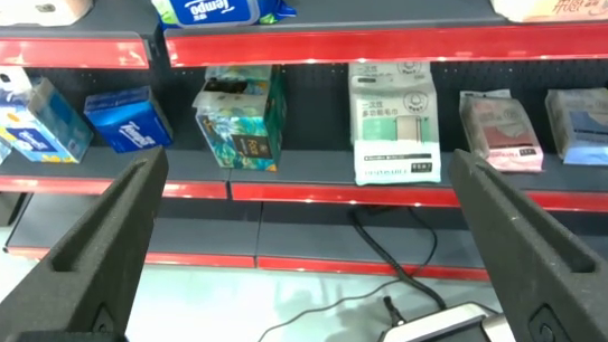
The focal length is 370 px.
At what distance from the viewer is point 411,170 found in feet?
2.49

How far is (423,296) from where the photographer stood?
1.16 meters

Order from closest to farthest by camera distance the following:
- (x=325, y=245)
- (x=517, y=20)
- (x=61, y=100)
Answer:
(x=517, y=20) < (x=61, y=100) < (x=325, y=245)

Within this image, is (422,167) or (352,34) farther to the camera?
(422,167)

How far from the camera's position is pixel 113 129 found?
2.487 feet

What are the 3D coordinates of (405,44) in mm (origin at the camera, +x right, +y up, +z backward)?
(126, 157, -465)

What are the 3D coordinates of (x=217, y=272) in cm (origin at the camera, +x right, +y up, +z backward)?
(-28.6, -33.6, -119.6)

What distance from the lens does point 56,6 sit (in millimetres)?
456

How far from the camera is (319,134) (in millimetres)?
857

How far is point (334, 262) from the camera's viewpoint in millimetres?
1060

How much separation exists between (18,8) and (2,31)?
0.05m

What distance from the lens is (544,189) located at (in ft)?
2.57

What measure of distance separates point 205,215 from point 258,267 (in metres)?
0.23

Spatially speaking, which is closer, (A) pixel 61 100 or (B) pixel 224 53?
(B) pixel 224 53

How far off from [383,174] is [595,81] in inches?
22.48

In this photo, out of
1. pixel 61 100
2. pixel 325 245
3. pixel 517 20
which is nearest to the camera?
pixel 517 20

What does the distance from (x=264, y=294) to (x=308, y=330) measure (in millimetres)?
174

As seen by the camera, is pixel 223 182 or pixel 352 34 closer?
pixel 352 34

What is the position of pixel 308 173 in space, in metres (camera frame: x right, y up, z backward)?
(0.008, -0.007, -0.794)

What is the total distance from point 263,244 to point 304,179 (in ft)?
1.18

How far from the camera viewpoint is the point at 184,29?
463 millimetres

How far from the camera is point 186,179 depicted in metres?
0.79

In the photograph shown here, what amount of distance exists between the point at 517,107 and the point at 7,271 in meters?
1.57
